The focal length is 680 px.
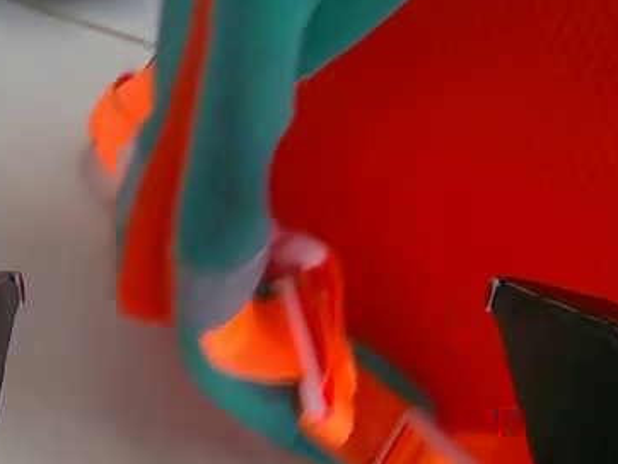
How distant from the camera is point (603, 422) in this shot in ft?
0.254

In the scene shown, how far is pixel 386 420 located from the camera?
17.3 cm

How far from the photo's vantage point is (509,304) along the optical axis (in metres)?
0.104

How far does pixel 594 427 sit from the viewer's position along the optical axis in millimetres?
79

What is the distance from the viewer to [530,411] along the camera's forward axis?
0.094 meters

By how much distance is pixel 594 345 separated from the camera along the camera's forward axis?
0.081 m
